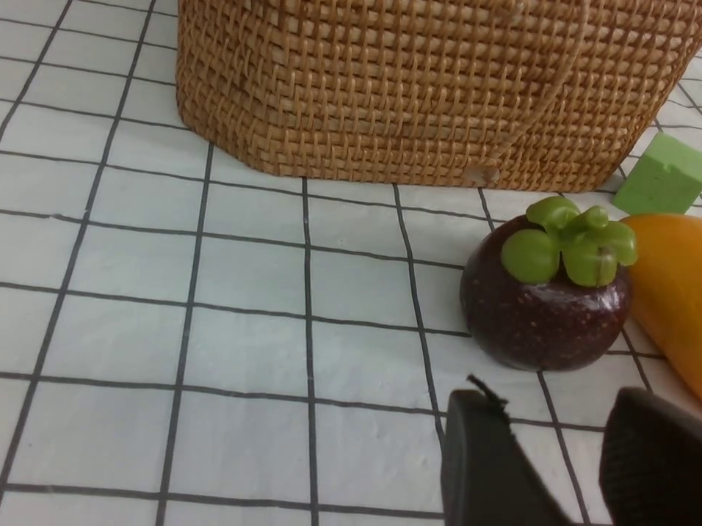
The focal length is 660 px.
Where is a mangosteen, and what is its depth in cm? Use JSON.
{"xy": [545, 288], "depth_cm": 25.2}
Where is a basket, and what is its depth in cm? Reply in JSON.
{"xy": [471, 92], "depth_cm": 31.3}
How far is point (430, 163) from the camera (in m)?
0.34
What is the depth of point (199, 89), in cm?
32.8
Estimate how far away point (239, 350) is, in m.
0.26
